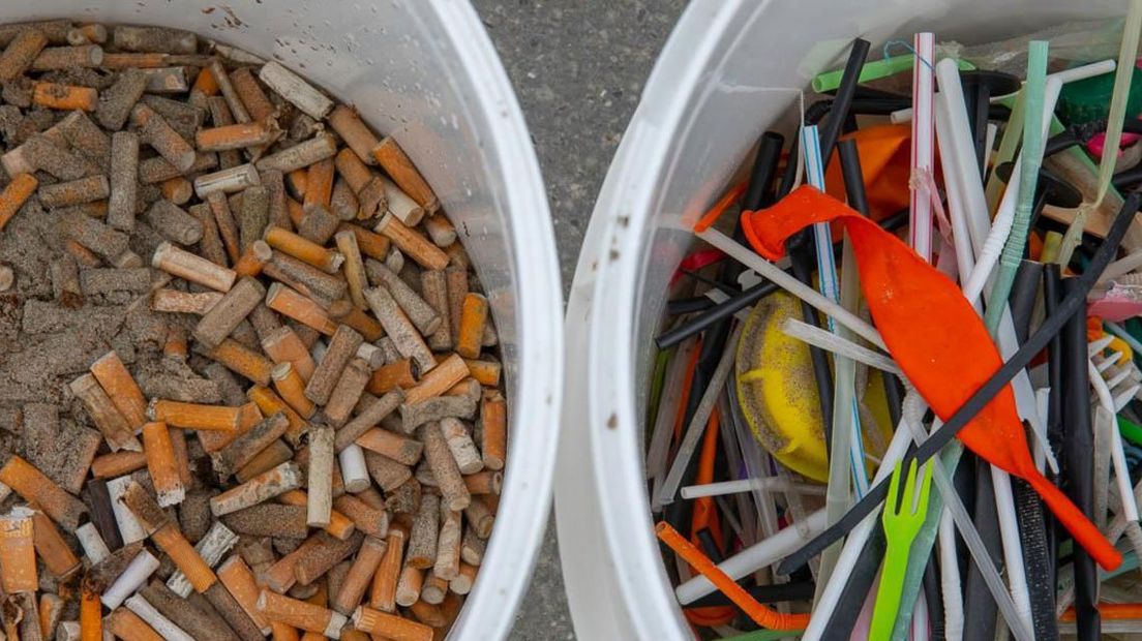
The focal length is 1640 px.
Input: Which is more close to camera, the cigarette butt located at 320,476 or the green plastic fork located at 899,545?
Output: the green plastic fork
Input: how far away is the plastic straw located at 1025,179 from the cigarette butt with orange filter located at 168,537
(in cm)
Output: 23.7 cm
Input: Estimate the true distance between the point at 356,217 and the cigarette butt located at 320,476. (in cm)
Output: 7.5 cm
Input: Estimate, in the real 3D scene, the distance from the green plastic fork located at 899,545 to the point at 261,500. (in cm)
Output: 16.7 cm
